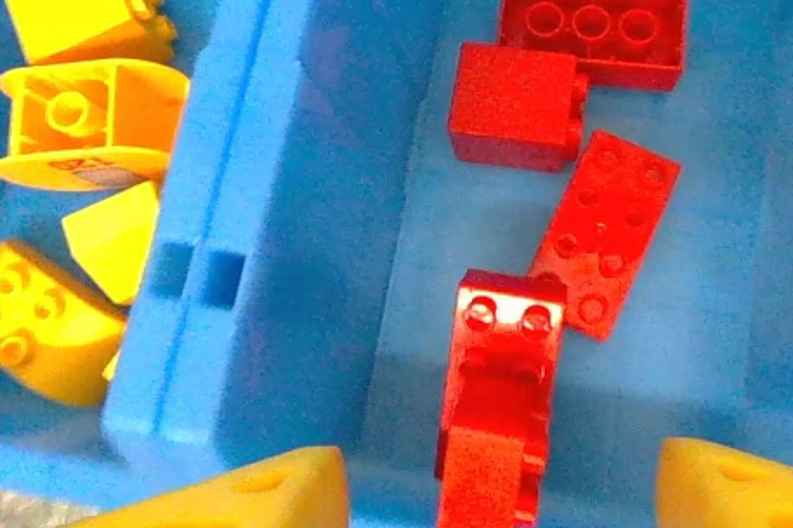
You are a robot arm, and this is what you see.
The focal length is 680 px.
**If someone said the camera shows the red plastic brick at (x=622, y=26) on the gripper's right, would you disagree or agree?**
agree

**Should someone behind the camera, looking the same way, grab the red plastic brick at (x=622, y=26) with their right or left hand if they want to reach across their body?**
left

